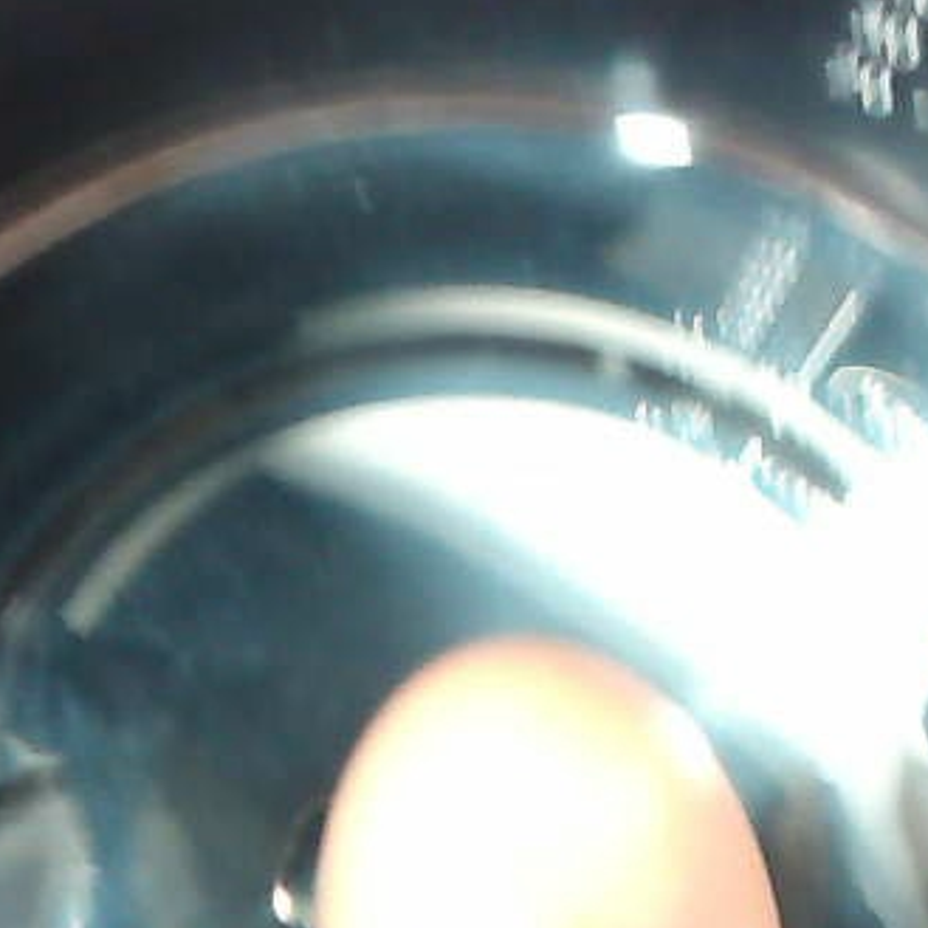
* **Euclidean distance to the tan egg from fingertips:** 1.9 in
